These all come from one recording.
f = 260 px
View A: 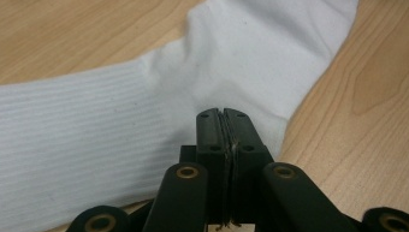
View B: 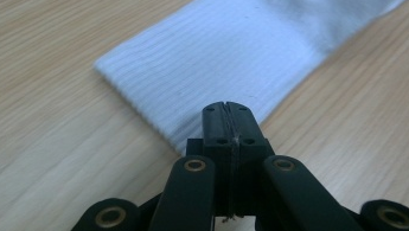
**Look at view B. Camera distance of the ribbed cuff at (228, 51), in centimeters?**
13.1

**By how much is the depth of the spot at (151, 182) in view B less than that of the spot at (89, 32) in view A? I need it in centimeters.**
4.0

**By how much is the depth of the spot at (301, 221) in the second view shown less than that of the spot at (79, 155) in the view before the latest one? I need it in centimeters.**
6.3

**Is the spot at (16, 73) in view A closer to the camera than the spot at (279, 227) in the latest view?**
no

